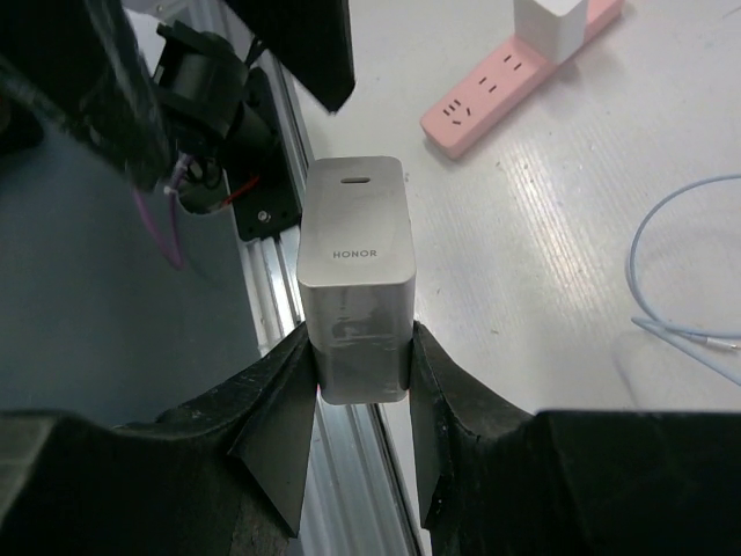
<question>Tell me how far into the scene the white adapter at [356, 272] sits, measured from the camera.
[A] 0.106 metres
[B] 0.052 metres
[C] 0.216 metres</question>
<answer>A</answer>
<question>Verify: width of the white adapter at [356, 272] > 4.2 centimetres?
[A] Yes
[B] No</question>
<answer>B</answer>
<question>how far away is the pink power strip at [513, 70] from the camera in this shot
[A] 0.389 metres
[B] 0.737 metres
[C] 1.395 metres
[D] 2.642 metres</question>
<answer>A</answer>
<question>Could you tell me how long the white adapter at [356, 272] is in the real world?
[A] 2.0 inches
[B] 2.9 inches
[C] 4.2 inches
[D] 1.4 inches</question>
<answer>B</answer>
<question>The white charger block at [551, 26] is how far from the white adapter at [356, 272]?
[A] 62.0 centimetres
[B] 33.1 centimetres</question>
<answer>B</answer>
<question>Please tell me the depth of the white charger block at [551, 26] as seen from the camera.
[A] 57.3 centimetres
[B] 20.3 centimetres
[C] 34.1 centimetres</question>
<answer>C</answer>
